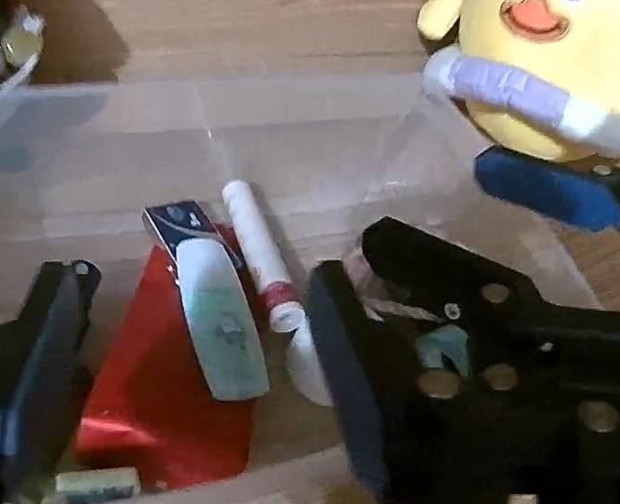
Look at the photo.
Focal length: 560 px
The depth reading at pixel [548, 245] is 9 inches.
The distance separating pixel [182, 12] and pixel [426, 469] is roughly 13 inches.
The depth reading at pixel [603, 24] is 11 inches.
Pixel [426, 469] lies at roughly 3 inches from the camera.
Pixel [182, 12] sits 13 inches from the camera.
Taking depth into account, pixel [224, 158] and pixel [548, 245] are 6 inches apart.
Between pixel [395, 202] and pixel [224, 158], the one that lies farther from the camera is pixel [395, 202].
